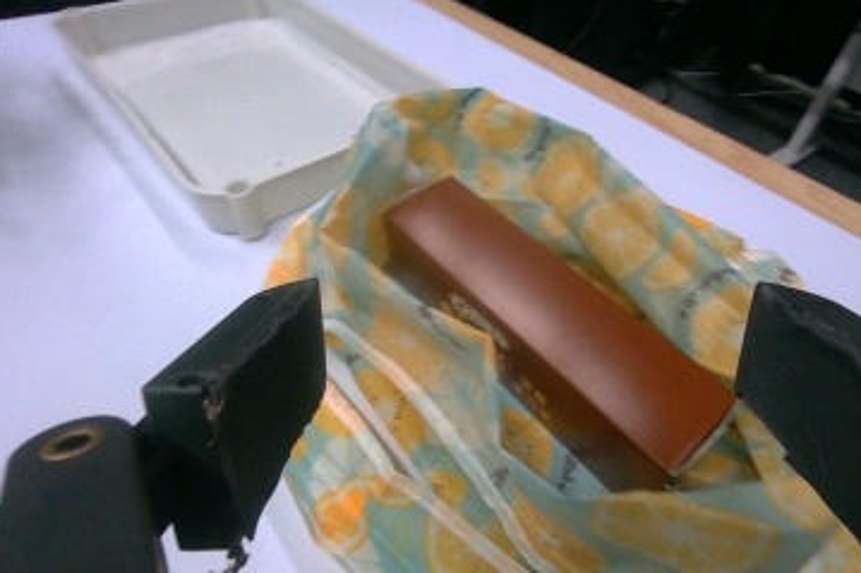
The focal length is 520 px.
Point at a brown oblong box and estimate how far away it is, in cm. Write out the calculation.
Location: (560, 324)
Edge pixels: (384, 219), (693, 454)
Size in pixels = √((693 − 384)² + (454 − 219)²) = 388 px
Physical size ≈ 18.1 cm
Depth = focal length × physical size / size in pixels = 520 × 18.1 / 388 = 24.3 cm
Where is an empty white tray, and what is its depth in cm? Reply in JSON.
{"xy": [221, 80], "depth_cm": 46.5}
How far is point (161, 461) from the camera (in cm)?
6.2
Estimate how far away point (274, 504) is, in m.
0.226
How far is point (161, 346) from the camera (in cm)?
27.6
